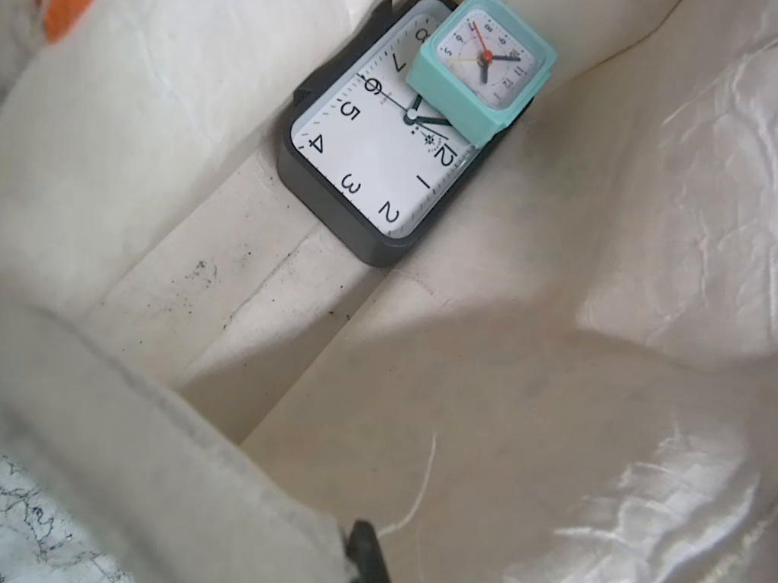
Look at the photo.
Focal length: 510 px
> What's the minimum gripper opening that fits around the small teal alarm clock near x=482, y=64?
6.1 cm
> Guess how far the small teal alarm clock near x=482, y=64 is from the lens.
27.7 cm
